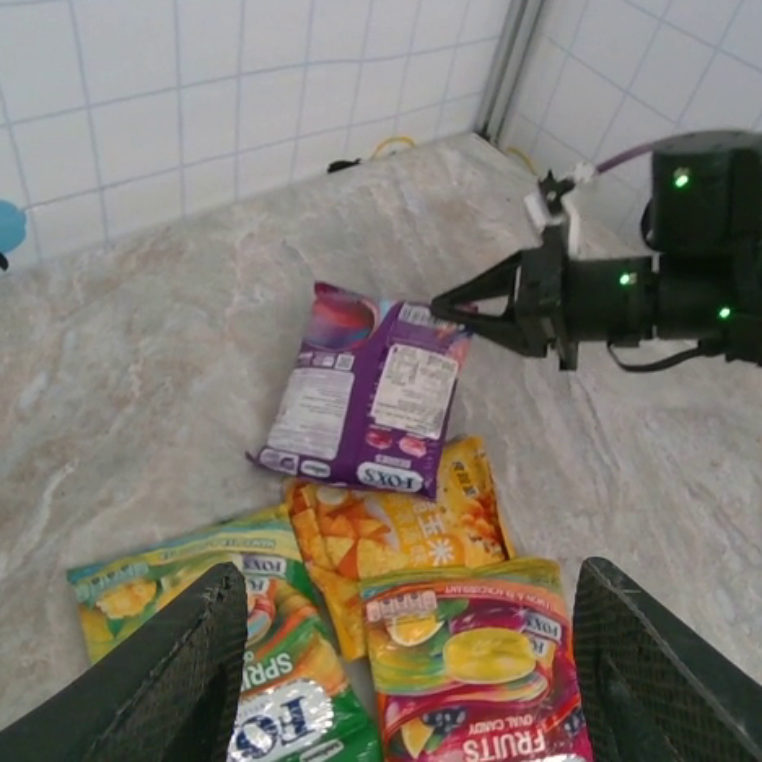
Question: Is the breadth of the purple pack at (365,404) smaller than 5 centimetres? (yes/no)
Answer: no

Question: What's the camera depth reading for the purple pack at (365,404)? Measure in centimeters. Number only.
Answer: 43.8

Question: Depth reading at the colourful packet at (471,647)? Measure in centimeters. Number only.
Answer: 36.9

